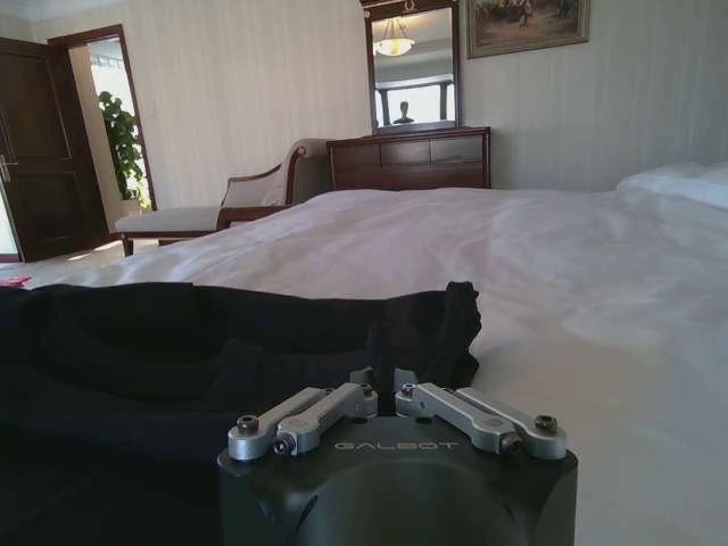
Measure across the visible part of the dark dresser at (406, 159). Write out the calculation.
True size ≈ 111.6 cm
Edge pixels: (331, 161), (490, 157)
Size in the image = √((490 - 331)² + (161 - 157)²) = 159 px
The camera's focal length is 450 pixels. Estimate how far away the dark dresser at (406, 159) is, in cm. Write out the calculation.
Depth = focal length × true size / size in the image = 450 × 111.6 / 159 = 315.8 cm
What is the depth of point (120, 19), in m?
4.027
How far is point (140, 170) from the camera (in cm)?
498.9
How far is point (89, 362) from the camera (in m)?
0.340
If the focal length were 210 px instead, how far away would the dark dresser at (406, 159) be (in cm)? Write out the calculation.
Depth = focal length × true size / size in the image = 210 × 111.6 / 159 = 147.4 cm
